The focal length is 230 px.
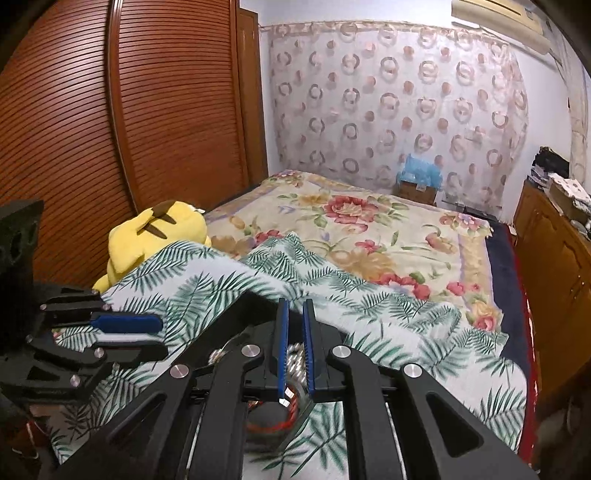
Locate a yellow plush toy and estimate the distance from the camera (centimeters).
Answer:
(154, 232), 63.4 centimeters

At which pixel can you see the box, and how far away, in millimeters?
[273, 426], 161 millimeters

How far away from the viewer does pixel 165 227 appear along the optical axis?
653mm

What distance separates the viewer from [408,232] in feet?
3.08

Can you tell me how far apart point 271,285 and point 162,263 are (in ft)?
0.77

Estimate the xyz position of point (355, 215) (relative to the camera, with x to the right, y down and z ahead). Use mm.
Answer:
(284, -117, 1068)

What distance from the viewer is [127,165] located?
68.1cm

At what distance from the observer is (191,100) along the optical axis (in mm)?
844

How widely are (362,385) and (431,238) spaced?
1014mm

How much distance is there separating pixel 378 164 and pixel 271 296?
1.84 meters

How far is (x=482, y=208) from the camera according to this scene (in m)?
1.44

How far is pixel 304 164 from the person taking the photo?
217.9 cm

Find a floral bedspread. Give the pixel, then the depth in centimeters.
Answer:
(370,229), 96.3 centimeters

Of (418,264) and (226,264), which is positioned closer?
(226,264)

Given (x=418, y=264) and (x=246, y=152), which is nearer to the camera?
(x=418, y=264)

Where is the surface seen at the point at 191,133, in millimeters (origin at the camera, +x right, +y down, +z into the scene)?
(-486, -506, 914)

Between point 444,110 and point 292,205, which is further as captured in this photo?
point 444,110

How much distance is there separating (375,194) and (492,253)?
28.27 inches

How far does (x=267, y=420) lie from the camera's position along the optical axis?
0.17 metres

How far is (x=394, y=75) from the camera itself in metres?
1.34
